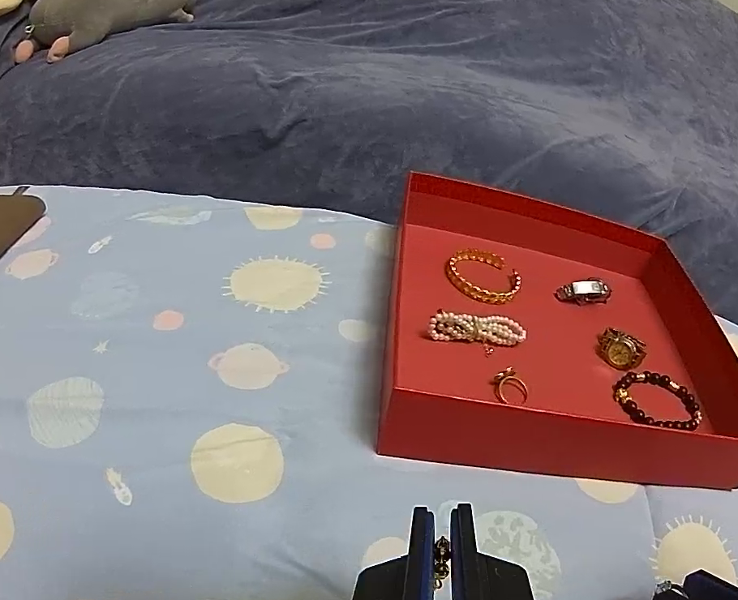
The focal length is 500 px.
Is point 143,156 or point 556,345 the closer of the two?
point 556,345

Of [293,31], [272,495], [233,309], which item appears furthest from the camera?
[293,31]

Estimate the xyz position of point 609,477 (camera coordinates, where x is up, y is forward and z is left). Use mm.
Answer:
(-94, 239, -131)

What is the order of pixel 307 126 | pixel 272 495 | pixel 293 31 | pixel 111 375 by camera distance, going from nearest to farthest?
pixel 272 495 < pixel 111 375 < pixel 307 126 < pixel 293 31

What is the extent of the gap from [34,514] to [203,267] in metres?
0.196

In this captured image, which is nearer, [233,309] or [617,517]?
[617,517]

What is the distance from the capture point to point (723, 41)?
1063 millimetres

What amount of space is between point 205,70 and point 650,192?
791 mm

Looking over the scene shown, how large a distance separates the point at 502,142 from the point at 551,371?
56.3 cm

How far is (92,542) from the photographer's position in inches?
6.92

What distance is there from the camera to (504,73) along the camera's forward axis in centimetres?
98.6

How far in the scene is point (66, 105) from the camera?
759 millimetres

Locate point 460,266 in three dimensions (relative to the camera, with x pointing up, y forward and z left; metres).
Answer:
(0.027, 0.384, -0.069)

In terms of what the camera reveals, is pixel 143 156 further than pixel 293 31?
No

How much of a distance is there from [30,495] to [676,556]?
334mm

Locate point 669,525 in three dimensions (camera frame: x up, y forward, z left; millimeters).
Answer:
(-120, 221, -165)

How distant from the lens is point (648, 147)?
2.822ft

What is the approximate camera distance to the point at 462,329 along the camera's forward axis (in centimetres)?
30.9

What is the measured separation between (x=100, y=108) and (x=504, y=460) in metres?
0.880

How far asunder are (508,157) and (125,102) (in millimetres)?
658

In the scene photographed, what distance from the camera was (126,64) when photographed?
2.526ft

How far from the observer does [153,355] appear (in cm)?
26.5

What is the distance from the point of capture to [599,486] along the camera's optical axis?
0.239 metres
